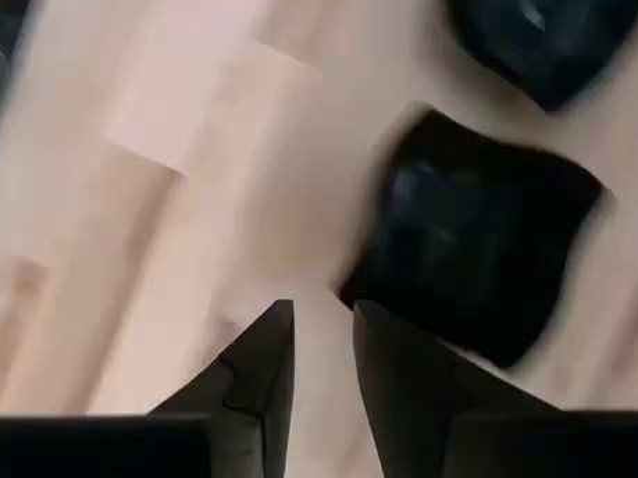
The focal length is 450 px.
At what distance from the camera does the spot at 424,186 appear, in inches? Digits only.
7.2
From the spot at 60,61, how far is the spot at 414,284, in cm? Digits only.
19.4
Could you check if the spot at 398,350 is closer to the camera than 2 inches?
No
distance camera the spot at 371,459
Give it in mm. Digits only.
224
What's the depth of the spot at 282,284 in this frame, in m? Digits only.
0.217
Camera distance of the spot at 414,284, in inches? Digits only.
7.2
